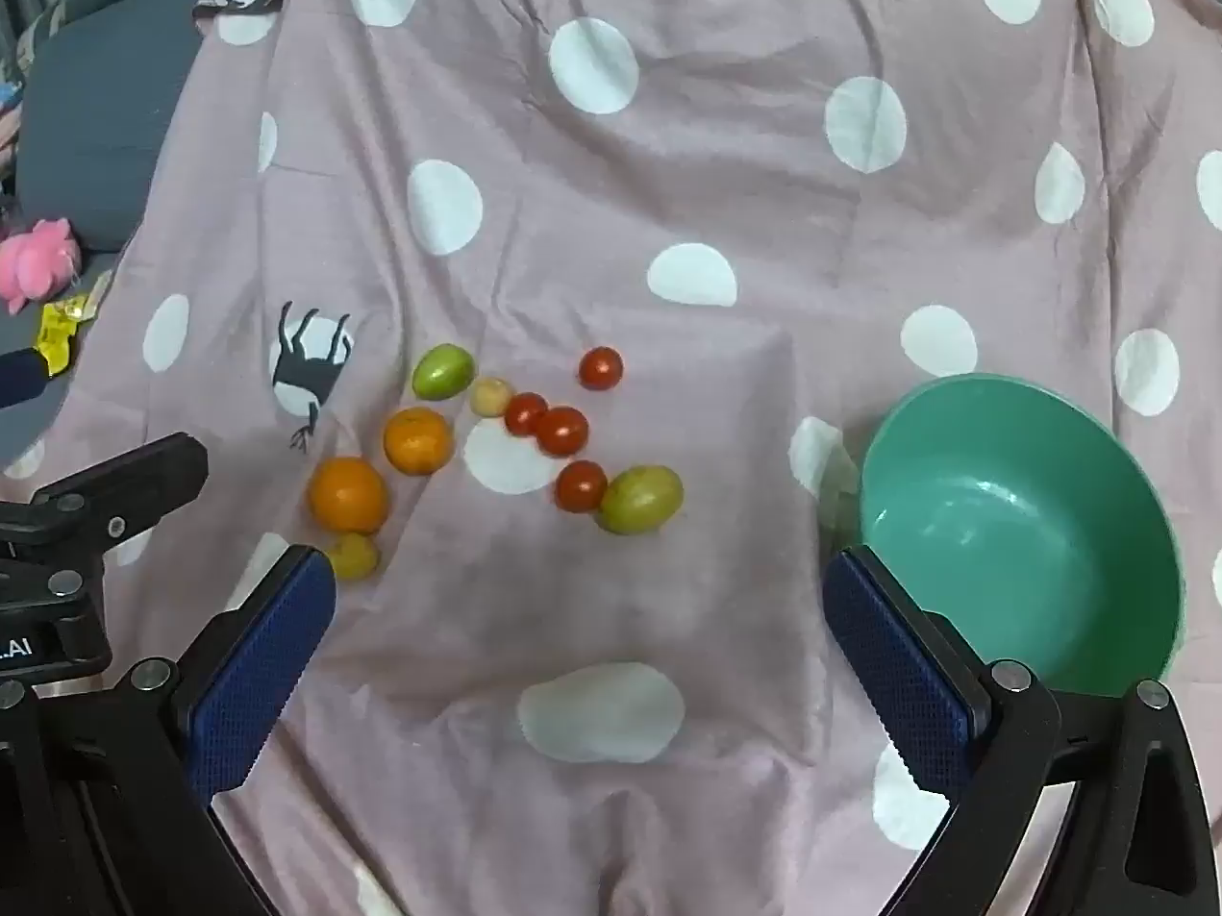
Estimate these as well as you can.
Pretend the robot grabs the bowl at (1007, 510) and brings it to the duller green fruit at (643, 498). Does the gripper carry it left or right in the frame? left
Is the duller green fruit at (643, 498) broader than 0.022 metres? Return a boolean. True
